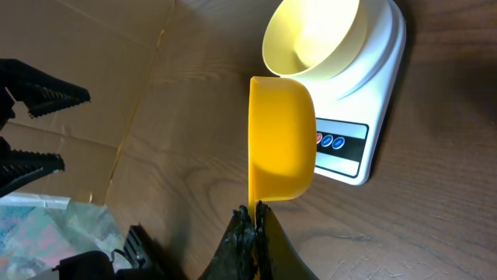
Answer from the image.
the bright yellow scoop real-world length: 5 cm.
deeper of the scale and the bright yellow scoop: The scale.
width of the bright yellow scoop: 3 cm.
